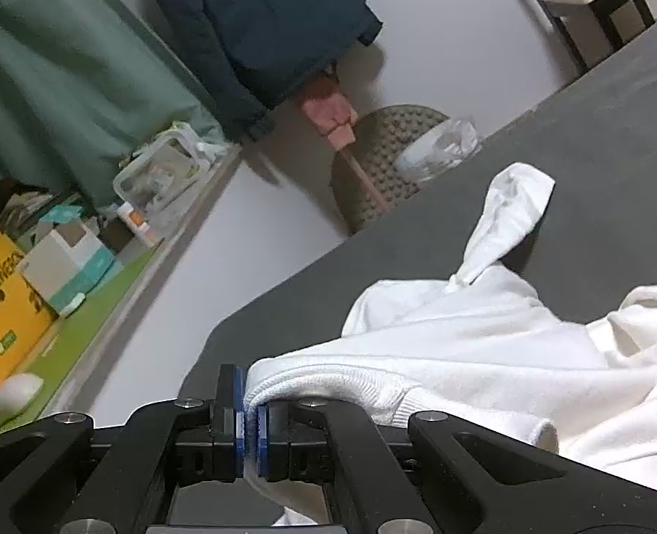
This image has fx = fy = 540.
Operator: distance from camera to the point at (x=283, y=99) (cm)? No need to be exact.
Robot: 148 cm.
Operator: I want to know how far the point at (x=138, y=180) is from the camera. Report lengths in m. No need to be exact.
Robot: 1.42 m.
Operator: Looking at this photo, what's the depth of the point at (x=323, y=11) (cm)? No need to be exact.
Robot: 140 cm.
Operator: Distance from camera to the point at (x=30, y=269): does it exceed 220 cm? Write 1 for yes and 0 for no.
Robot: 0
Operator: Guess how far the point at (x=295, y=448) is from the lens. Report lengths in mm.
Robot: 96 mm.
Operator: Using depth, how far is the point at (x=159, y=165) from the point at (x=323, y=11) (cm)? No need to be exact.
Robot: 63 cm.
